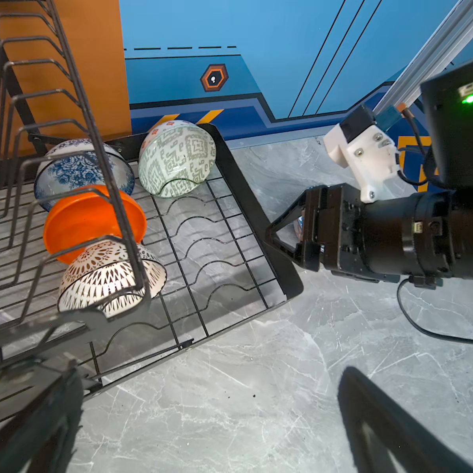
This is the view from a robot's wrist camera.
If the blue-white floral bowl located at x=63, y=174 were pushed directly toward the centre of the photo, which way would it move in the image, right or left?
Answer:
right
Which side of the image centre is crowded by the plain orange bowl located at x=81, y=219, left or right?
Answer:
left
Which side of the frame should the arm head for if it wants to touch the blue-white floral bowl located at x=63, y=174: right or left?
Answer:
left
